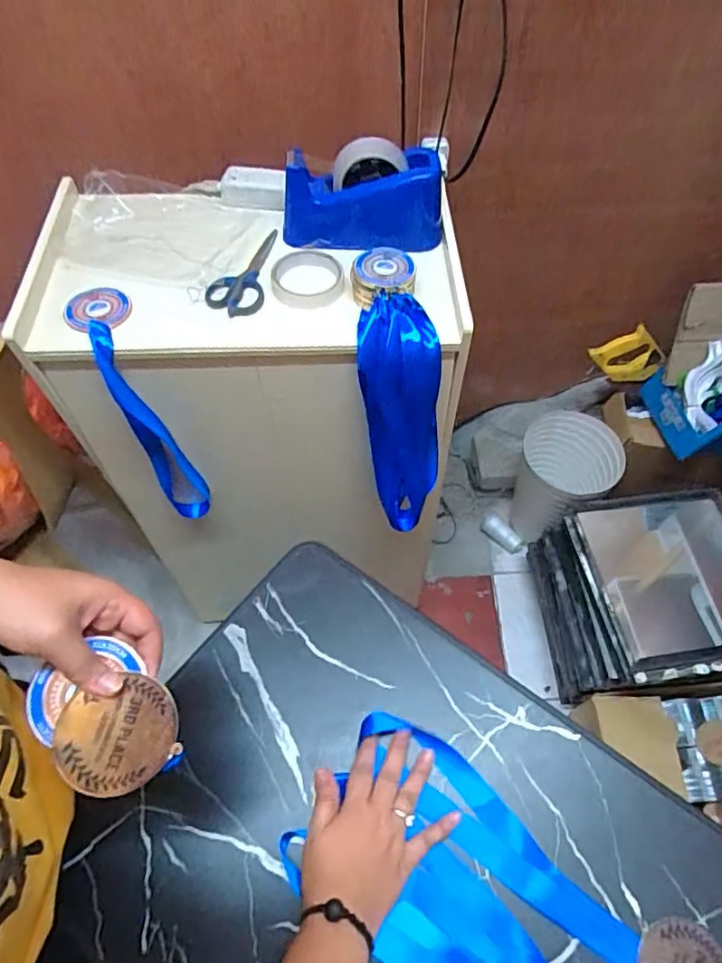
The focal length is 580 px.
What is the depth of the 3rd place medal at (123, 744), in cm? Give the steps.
Edge pixels: (51, 747), (180, 747)
True span across the line of sight ≈ 8.6 cm
Apparent span = 180 − 51 = 129 px
Depth = focal length × true span / apparent span = 580 × 8.6 / 129 = 38.7 cm
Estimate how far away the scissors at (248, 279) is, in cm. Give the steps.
Edge pixels: (204, 299), (277, 235)
True span across the line of sight ≈ 12.3 cm
Apparent span = √((277 − 204)² + (299 − 235)²) = 97 px
Depth = focal length × true span / apparent span = 580 × 12.3 / 97 = 73.5 cm
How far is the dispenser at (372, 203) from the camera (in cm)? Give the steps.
Edge pixels: (284, 200), (441, 200)
True span across the line of sight ≈ 20.1 cm
Apparent span = 441 − 284 = 157 px
Depth = focal length × true span / apparent span = 580 × 20.1 / 157 = 74.3 cm
